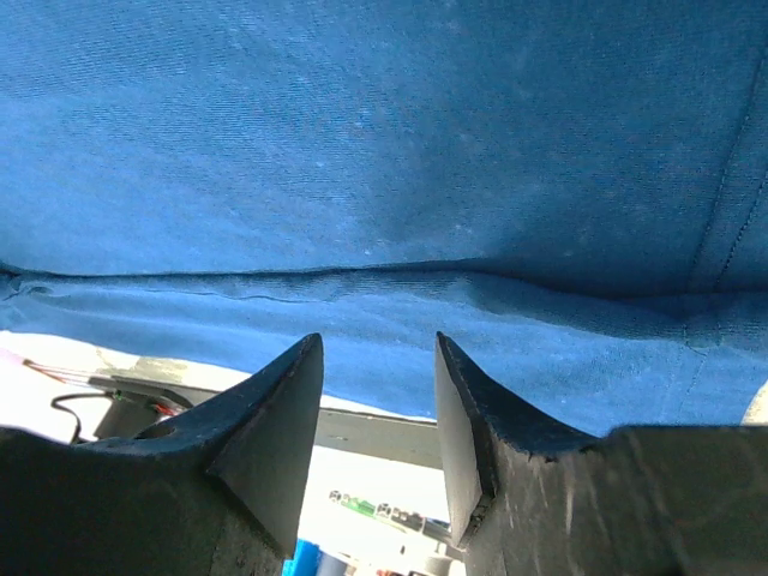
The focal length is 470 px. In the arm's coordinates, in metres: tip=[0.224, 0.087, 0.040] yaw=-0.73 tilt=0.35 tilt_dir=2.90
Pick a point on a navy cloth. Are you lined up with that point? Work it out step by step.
Navy cloth: pixel (523, 179)
Spot straight below the gripper: (399, 283)
Offset right in the picture ≈ 0.029 m
Offset up in the picture ≈ 0.053 m
Picture right, in the arm's axes = (cos(yaw), sin(yaw)) = (cos(-0.73), sin(-0.73)) = (0.745, -0.667)
Picture up, in the arm's axes = (-sin(yaw), cos(yaw)) = (0.667, 0.745)
Move = offset right × picture right + offset up × picture up = 0.029 × (0.745, -0.667) + 0.053 × (0.667, 0.745) = (0.057, 0.020) m
Target = tip + move = (0.224, 0.087) + (0.057, 0.020) = (0.281, 0.107) m
Length of the move = √(0.057² + 0.020²) = 0.060 m
Lined up (within 0.02 m)? 0.060 ≥ 0.02, so no
